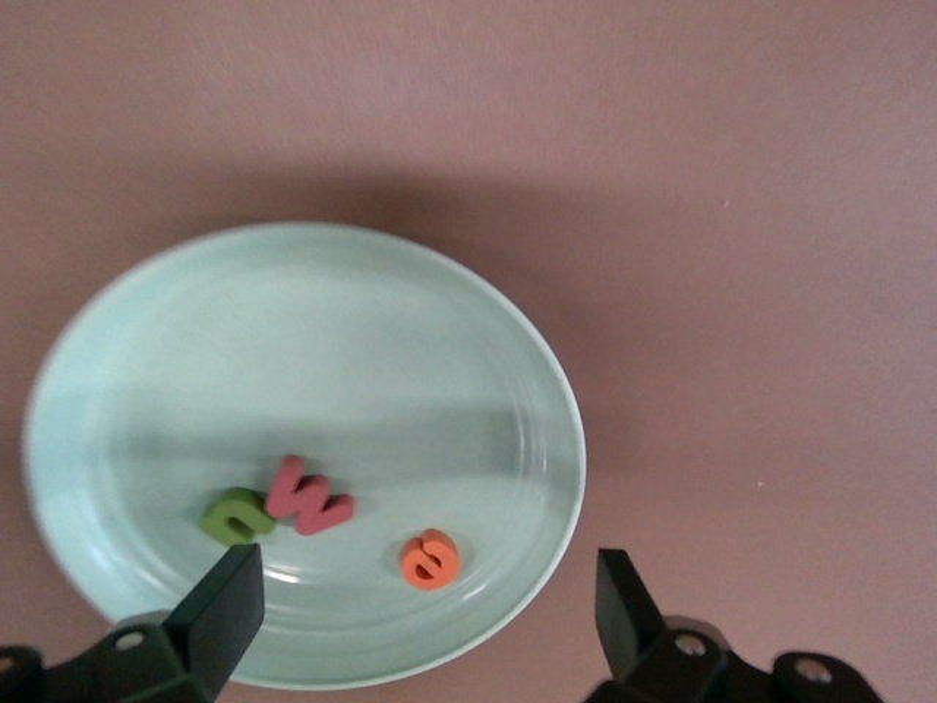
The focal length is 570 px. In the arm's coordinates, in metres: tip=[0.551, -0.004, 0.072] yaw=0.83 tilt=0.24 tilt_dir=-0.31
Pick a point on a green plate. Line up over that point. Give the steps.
Green plate: pixel (338, 352)
Going straight down, the gripper lands at: (425, 440)
Error right in the picture ≈ -0.031 m
Error up in the picture ≈ 0.040 m
Picture right, in the arm's axes = (cos(yaw), sin(yaw)) = (cos(0.83), sin(0.83)) = (0.675, 0.738)
Picture up, in the arm's axes = (-sin(yaw), cos(yaw)) = (-0.738, 0.675)
Move = error right × picture right + error up × picture up = -0.031 × (0.675, 0.738) + 0.040 × (-0.738, 0.675) = (-0.050, 0.004) m
Goal = tip + move = (0.551, -0.004) + (-0.050, 0.004) = (0.501, 0.000) m
Length of the move = √((-0.050)² + 0.004²) = 0.050 m
Lined up to begin with (within 0.02 m)? 0.050 ≥ 0.02, so no
